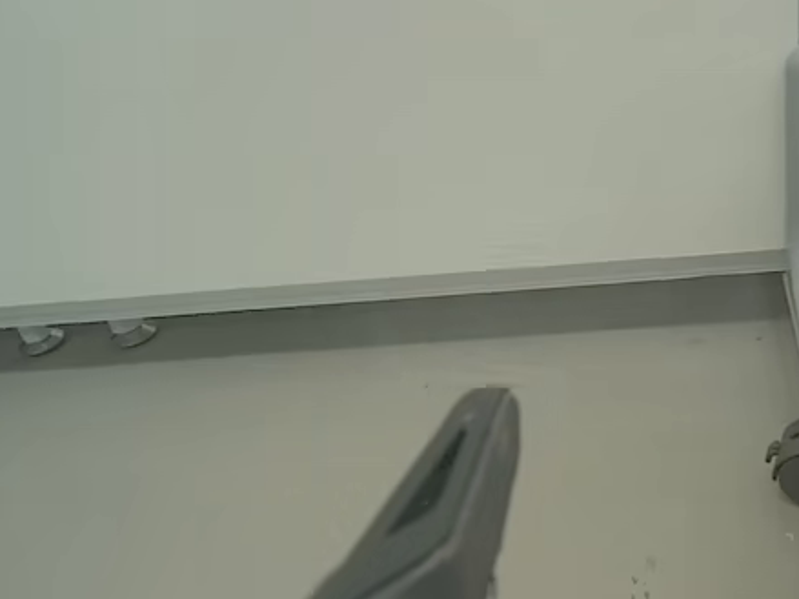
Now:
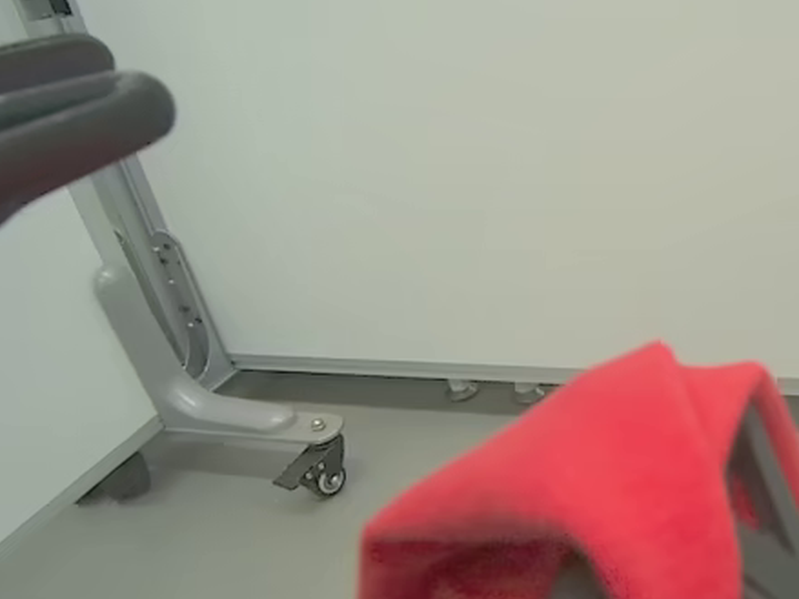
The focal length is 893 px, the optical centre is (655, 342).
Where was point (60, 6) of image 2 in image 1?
out of view
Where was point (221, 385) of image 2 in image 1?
out of view
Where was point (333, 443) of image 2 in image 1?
out of view
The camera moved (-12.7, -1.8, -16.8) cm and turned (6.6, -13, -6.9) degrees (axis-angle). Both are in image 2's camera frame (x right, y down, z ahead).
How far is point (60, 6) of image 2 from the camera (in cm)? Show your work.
In image 1: out of view, so can't triangulate
Estimated depth ≈ 86.0 cm
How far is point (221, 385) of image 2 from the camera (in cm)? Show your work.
In image 1: out of view, so can't triangulate
Estimated depth ≈ 108.8 cm
